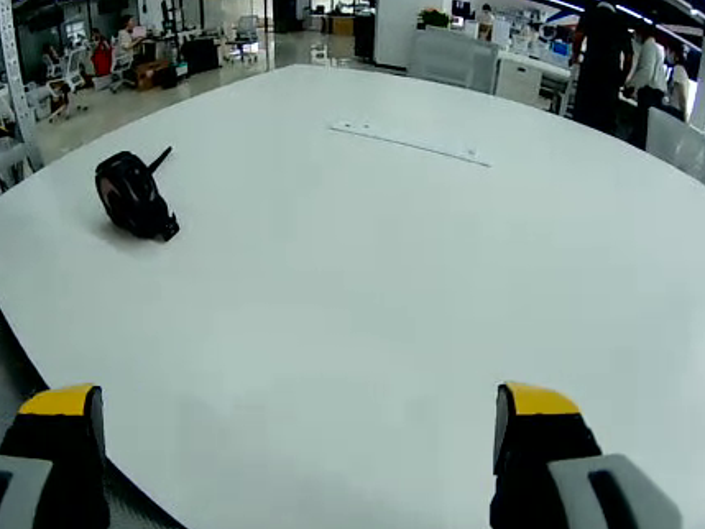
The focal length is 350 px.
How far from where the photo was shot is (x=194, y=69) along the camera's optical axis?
4.030 m

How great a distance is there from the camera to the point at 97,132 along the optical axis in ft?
8.139

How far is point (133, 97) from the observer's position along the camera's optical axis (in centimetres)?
330.7

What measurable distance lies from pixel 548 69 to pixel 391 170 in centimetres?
273.7

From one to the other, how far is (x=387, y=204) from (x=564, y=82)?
2835 millimetres

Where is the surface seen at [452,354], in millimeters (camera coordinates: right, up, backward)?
(81, -72, -265)

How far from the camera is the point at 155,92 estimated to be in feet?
11.227

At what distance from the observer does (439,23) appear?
316.3cm

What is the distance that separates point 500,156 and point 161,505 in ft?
2.213

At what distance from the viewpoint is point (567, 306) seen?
309 millimetres

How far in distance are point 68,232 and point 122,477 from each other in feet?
1.072

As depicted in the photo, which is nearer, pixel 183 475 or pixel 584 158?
pixel 183 475

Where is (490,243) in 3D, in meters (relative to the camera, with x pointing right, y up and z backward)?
(0.160, 0.020, -0.377)

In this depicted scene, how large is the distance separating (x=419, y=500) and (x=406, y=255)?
9.20 inches

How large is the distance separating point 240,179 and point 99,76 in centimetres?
522.8

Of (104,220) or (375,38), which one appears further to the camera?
(375,38)

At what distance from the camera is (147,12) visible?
4001 mm

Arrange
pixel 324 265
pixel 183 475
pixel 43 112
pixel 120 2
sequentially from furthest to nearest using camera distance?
pixel 120 2 > pixel 43 112 > pixel 324 265 > pixel 183 475

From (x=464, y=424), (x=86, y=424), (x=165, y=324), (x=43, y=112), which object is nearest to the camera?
(x=86, y=424)

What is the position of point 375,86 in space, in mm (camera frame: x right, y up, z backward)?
(80, 517, -920)

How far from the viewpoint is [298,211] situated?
1.303 feet

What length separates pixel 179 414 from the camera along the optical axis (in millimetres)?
202

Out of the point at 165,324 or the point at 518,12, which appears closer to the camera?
the point at 165,324
